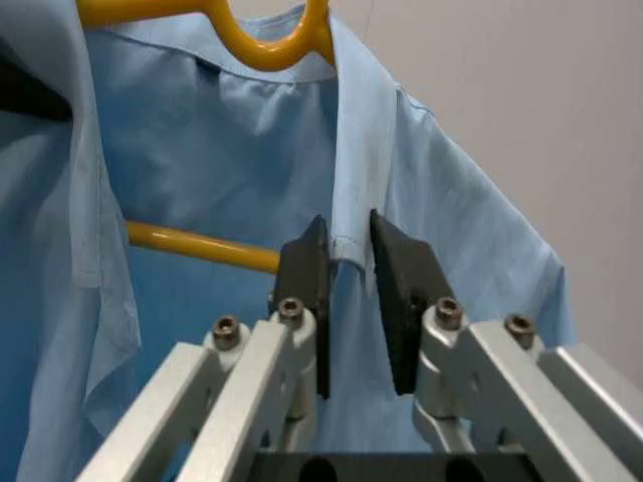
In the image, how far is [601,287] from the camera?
0.49 m

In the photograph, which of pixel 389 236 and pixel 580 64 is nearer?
pixel 389 236

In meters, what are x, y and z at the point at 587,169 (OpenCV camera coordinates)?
(0.416, -0.086, 0.498)

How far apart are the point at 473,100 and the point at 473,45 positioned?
0.224 ft

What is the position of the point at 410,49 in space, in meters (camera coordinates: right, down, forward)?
(0.160, -0.253, 0.564)

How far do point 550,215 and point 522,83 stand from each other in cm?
16.4

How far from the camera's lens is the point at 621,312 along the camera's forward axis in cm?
48.8

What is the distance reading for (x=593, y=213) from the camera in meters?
0.50

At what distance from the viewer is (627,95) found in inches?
18.97

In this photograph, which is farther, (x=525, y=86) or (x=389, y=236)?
(x=525, y=86)

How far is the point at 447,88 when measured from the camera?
550 millimetres

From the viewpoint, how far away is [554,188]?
1.677ft

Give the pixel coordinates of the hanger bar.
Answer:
[201,246]

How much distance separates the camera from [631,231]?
0.48 metres

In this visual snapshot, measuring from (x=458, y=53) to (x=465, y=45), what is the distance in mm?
14

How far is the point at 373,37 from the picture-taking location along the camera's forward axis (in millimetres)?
579

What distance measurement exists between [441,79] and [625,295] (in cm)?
37.6

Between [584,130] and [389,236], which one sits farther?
[584,130]
